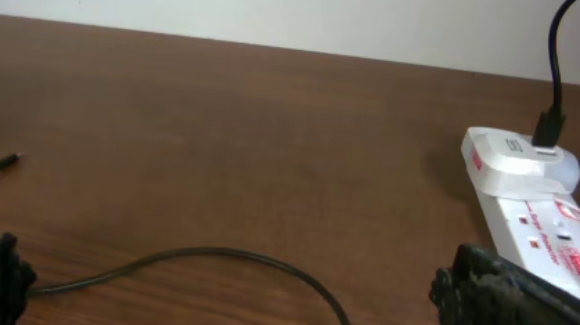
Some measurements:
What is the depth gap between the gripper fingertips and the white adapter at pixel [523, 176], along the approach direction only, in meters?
Roughly 0.20 meters ahead of the tips.

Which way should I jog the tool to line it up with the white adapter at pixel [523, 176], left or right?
Easy: right.

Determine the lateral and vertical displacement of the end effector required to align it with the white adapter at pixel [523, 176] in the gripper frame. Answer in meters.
Move 0.21 meters right and 0.12 meters down.

